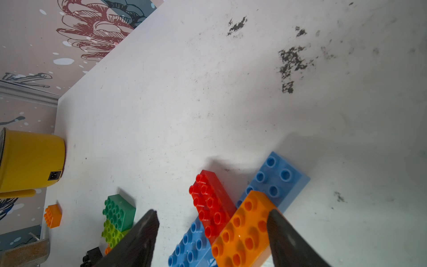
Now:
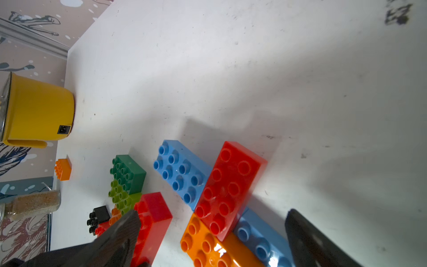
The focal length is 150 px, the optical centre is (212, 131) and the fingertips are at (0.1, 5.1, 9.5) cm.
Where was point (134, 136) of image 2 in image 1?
[124, 177]
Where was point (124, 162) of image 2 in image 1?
[115, 202]
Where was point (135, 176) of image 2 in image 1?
[126, 214]
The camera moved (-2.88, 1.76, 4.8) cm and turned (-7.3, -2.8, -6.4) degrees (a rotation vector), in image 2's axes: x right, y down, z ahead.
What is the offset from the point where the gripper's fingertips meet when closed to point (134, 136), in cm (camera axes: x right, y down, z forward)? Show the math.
In image 1: (124, 177)
Lens distortion: small, but non-square pixels can throw off triangulation
Estimated depth ≈ 26.0 cm
Right of the camera = (x − centre x) × depth / focal length = (134 − 212) × 26.0 / 150 = -13.5 cm
Down from the camera = (y − centre y) × depth / focal length = (136 − 131) × 26.0 / 150 = 0.9 cm
Offset = (right, down, depth) − fingertips = (-13.5, 0.9, 26.0) − (0.1, 5.1, 9.5) = (-13.6, -4.2, 16.5) cm
If I closed now, would that point be between the fingertips? no
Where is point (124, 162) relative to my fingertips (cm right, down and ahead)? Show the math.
In image 1: (115, 202)
Lens distortion: small
Corrected for the turn = (115, 202) rotated by (7.3, 2.8, 6.4) degrees = (123, 168)
Parallax in y = 168 − 162 = 6 px, too small to triangulate
Estimated depth ≈ 23.7 cm
Right of the camera ≈ -13.9 cm
Down from the camera ≈ 4.5 cm
Offset = (right, down, depth) − fingertips = (-13.9, 4.5, 23.7) − (0.1, 5.1, 9.5) = (-14.0, -0.6, 14.2) cm
If I closed now, would that point be between the fingertips? no
